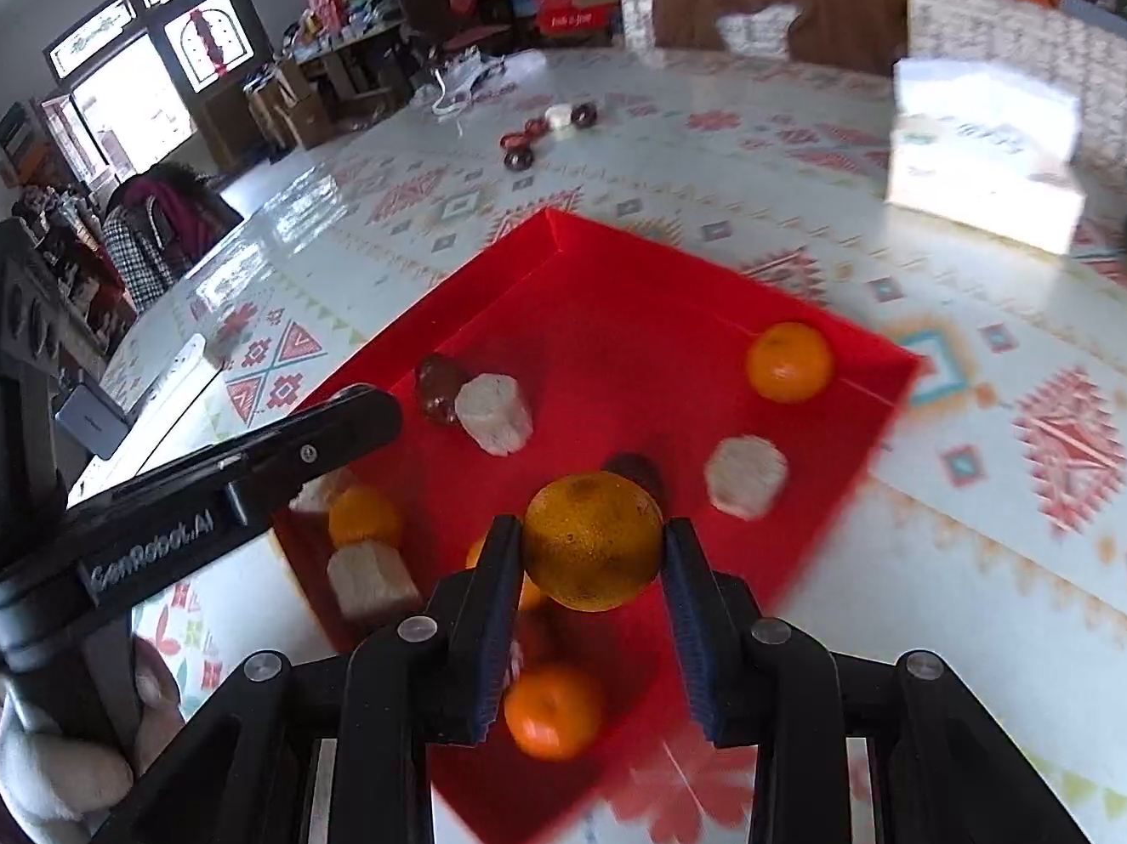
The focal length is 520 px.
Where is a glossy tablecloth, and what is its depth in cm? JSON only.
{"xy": [295, 206], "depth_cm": 56.3}
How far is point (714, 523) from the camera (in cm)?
19.6
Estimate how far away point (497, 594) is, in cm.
8.9
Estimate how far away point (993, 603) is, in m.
0.143
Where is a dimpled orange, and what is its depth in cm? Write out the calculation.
Position in the image: (592, 539)
Opposite edges: (525, 545), (663, 538)
Size in the image = sqrt((663 - 525)^2 + (545 - 538)^2) = 138 px
Physical size: about 3.1 cm
Distance from the camera = focal length * physical size / size in the image = 520 * 3.1 / 138 = 11.7 cm
